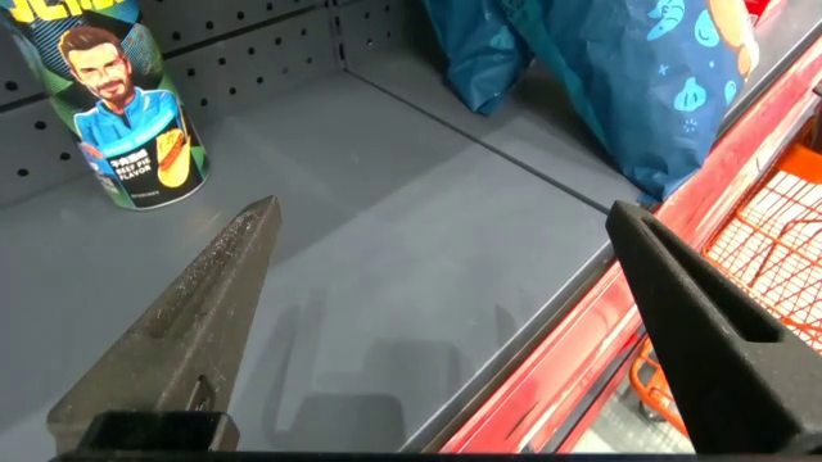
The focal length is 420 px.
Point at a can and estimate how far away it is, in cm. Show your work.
Pixel: (86, 45)
Endpoints: (59, 115), (162, 63)
Span in pixels = √((162 - 59)² + (115 - 63)²) = 115 px
True span ≈ 6.5 cm
Distance from the camera = focal length · true span / span in pixels = 420 · 6.5 / 115 = 23.7 cm
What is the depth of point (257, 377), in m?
0.21
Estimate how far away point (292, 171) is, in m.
0.30
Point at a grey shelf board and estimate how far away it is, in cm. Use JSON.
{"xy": [434, 245], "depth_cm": 26.0}
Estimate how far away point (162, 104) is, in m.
0.27
